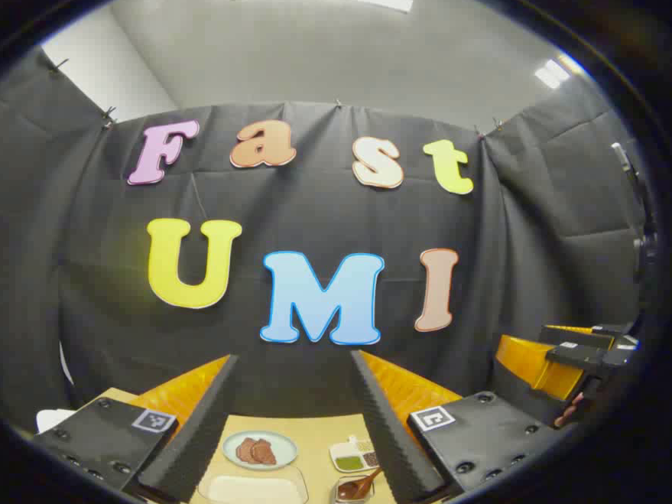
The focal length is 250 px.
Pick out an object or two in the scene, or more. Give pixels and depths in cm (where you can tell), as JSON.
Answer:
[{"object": "small clear holder", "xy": [348, 495]}, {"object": "wooden table", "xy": [313, 430], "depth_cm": 62.2}]

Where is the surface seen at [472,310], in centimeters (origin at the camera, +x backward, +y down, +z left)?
(-63.5, 19.5, -41.7)

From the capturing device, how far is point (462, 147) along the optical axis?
0.733m

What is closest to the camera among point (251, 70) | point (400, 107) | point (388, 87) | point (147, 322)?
point (147, 322)

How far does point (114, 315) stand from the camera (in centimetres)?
58.3

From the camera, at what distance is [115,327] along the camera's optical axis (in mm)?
576

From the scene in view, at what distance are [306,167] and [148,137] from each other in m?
0.753

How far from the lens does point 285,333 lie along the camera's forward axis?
696 mm

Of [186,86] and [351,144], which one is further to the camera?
[186,86]

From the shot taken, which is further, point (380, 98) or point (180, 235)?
point (380, 98)

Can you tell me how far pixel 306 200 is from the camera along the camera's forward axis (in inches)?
30.41

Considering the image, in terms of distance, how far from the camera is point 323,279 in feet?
2.407

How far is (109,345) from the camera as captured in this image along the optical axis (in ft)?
1.808

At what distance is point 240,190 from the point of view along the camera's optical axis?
76.9 cm

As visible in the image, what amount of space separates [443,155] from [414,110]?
1.803 metres

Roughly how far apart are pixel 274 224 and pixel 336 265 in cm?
24.5

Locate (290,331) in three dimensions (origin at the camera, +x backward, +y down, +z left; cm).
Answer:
(-69.9, 27.7, 13.1)

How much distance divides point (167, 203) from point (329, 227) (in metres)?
0.602
